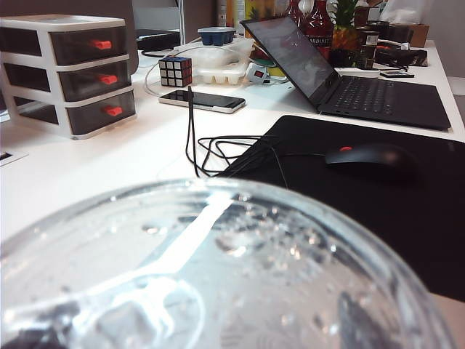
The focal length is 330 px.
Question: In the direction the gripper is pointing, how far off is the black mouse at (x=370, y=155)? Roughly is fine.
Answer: about 29 centimetres

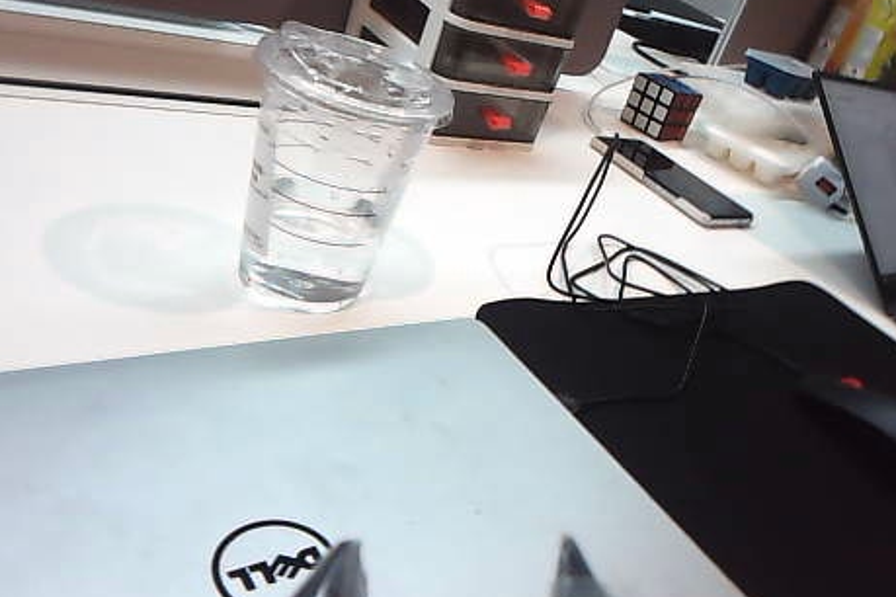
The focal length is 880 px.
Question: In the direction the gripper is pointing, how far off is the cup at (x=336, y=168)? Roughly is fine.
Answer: about 30 centimetres

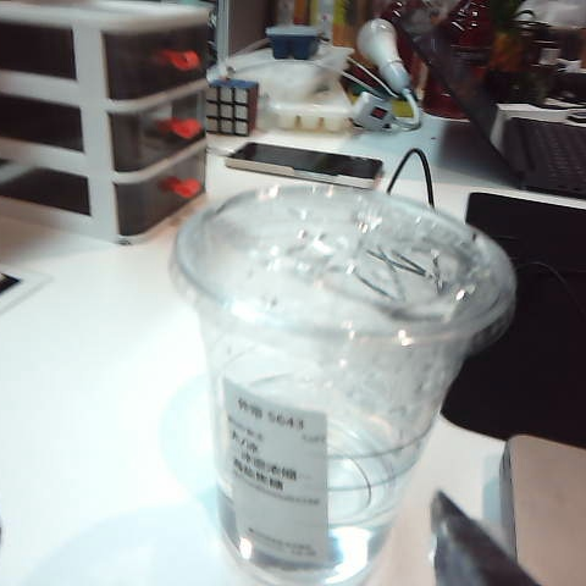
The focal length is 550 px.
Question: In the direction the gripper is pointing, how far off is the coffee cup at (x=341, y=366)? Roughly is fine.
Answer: about 4 centimetres

